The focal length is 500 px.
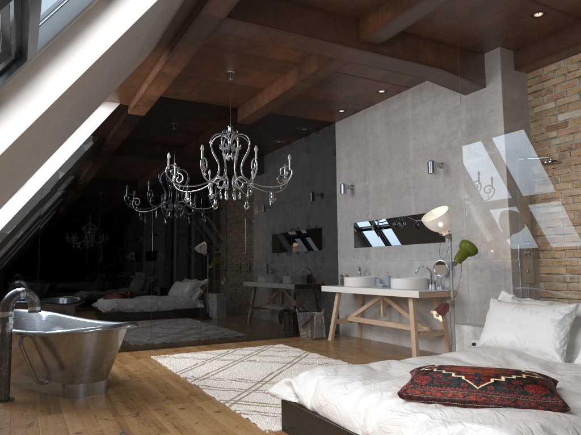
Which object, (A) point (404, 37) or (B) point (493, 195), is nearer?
(B) point (493, 195)

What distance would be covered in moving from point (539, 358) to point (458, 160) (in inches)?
115

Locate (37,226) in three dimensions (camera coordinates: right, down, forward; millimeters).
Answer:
(-2995, 111, 5961)

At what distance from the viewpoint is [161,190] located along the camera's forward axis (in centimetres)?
671

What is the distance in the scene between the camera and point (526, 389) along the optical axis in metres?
2.26

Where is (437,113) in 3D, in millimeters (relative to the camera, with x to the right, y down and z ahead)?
(1794, -1273, 6154)

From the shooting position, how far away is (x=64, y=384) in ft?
13.5

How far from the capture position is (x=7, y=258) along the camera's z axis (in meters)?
5.78

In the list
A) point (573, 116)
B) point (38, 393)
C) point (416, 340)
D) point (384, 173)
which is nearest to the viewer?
point (573, 116)

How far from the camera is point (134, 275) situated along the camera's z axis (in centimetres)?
644

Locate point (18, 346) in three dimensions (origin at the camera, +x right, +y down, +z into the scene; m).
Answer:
(-2.35, 1.11, 4.34)

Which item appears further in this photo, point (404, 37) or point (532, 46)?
point (404, 37)

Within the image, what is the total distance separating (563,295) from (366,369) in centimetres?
191

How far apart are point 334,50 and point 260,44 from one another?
3.04 feet

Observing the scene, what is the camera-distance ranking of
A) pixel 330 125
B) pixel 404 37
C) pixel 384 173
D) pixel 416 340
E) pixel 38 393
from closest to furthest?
pixel 38 393 < pixel 404 37 < pixel 416 340 < pixel 384 173 < pixel 330 125

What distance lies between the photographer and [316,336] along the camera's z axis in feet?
23.4

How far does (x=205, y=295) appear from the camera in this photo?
22.5 ft

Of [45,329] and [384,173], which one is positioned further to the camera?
[384,173]

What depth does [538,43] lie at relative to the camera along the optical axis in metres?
4.26

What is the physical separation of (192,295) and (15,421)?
336 centimetres

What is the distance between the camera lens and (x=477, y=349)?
12.0ft

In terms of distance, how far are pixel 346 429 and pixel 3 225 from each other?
4.87 metres

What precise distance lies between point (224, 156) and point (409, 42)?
7.62 feet
